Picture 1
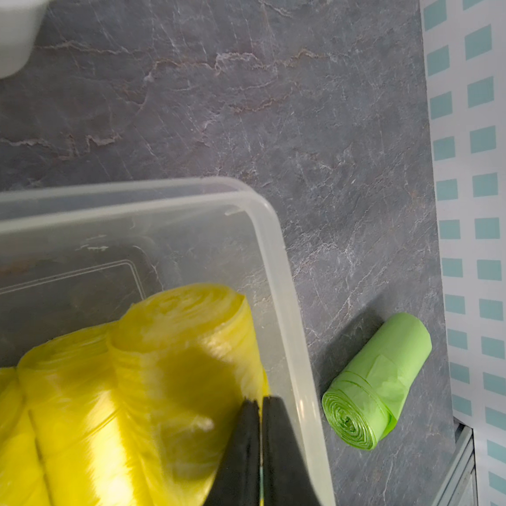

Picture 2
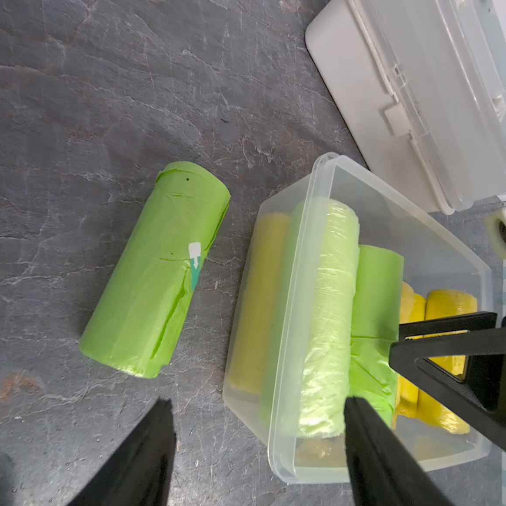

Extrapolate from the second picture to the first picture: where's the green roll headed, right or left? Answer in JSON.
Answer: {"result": "right"}
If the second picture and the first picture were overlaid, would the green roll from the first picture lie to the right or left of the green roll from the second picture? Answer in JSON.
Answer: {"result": "right"}
